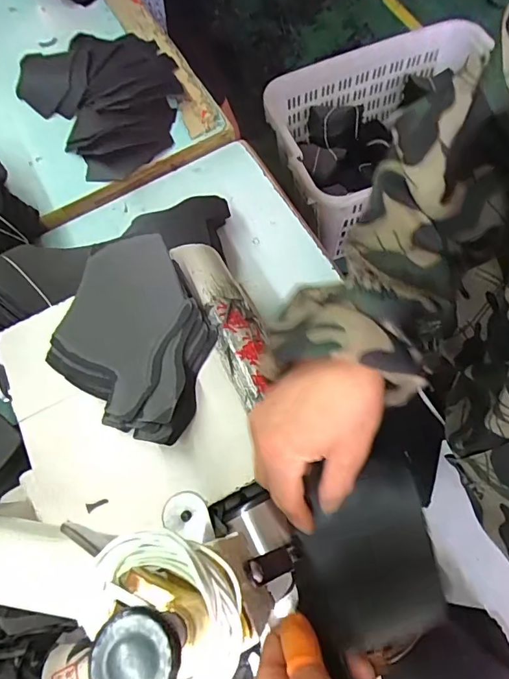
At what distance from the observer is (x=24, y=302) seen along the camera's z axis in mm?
427

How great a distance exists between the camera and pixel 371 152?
1433 mm

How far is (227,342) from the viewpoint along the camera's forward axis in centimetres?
38.9

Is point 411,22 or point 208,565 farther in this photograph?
point 411,22

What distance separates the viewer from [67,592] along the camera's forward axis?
226 mm

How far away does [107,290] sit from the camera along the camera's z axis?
38.5 cm

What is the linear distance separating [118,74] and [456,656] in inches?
30.81

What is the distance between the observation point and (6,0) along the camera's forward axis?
29.93 inches

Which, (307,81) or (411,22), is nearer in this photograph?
(307,81)

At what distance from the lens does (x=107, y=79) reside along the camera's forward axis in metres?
0.67

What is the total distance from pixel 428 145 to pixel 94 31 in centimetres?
68.3

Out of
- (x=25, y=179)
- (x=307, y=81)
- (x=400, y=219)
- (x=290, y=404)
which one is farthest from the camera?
(x=307, y=81)

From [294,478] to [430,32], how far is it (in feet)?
5.23

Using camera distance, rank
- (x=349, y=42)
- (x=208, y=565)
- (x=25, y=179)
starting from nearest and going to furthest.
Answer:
(x=208, y=565), (x=25, y=179), (x=349, y=42)

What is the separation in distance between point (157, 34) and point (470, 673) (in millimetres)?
900

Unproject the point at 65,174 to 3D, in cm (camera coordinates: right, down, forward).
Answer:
(-26.6, -23.3, 64.6)

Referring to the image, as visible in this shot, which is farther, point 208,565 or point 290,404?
point 290,404

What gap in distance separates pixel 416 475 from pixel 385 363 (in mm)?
260

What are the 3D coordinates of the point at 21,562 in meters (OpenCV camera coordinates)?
(-0.120, 0.114, 0.234)

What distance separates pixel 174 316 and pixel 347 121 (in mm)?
1312

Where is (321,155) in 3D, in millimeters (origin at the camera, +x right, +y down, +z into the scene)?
(202, -550, 1372)

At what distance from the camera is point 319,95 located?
1.42 metres

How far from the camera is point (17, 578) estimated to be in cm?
23.2
